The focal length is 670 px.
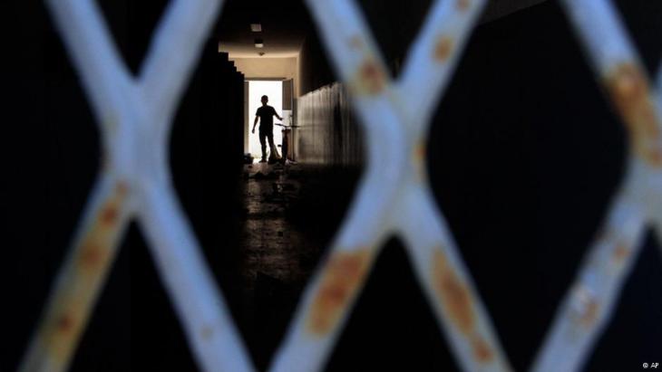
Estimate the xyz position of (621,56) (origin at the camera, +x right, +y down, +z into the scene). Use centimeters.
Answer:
(29, -13, 67)

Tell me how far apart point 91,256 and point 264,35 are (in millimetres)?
14410

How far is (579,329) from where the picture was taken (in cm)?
69

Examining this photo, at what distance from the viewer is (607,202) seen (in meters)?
2.01

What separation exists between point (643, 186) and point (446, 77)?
0.75 ft

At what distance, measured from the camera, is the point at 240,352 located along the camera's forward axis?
67 cm

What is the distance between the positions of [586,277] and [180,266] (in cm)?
42

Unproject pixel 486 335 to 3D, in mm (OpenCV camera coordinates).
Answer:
(160, 154, 688)

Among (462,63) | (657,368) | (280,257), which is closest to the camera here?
(657,368)

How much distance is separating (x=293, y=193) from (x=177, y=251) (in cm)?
900

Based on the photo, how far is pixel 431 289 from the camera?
0.67m

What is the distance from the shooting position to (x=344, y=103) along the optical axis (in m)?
6.26

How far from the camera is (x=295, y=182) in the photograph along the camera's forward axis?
11578 mm

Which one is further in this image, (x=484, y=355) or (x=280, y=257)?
(x=280, y=257)

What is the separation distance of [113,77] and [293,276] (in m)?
3.77

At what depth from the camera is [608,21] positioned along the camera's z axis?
0.67 meters

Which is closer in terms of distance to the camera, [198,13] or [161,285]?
[198,13]

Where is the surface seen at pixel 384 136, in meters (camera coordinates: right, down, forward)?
(0.05, -0.05, 0.64)

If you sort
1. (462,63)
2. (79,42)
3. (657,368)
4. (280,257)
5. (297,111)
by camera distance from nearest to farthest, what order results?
(79,42) < (657,368) < (462,63) < (280,257) < (297,111)

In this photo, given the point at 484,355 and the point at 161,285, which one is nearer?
the point at 484,355

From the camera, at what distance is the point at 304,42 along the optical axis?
1542 cm

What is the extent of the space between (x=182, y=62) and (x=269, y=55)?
19.1m

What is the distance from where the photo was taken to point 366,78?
0.64 metres
